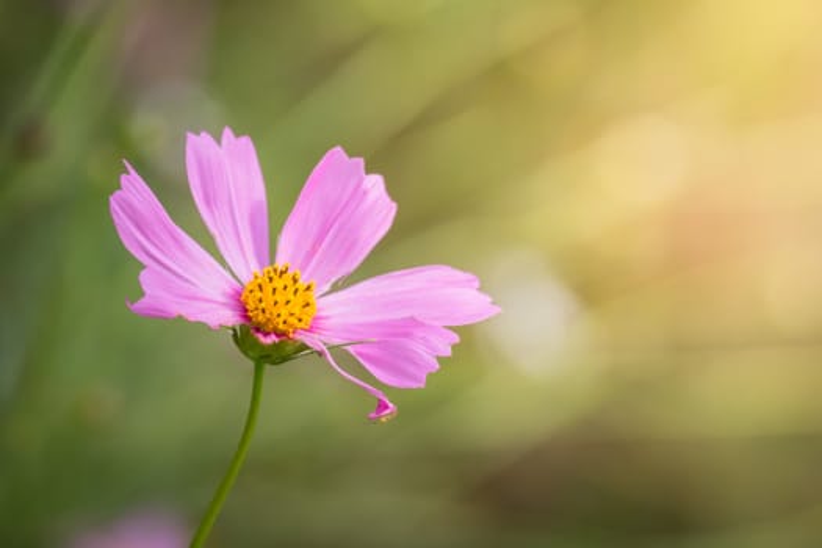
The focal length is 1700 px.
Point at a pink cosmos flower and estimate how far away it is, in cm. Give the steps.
Location: (298, 266)
Edges: (113, 194), (479, 320)
Apparent size = √((479 - 113)² + (320 - 194)²) = 387 px
Real size ≈ 6.7 cm
Distance from the camera = focal length × real size / apparent size = 1700 × 6.7 / 387 = 29.4 cm
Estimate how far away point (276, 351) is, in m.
0.287
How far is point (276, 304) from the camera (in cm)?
28.9
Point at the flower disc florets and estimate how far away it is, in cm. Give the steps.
Location: (279, 301)
Edges: (246, 284), (312, 318)
Apparent size = √((312 - 246)² + (318 - 284)²) = 74 px
Real size ≈ 1.3 cm
Distance from the camera = focal length × real size / apparent size = 1700 × 1.3 / 74 = 29.9 cm
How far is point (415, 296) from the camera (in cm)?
29.5
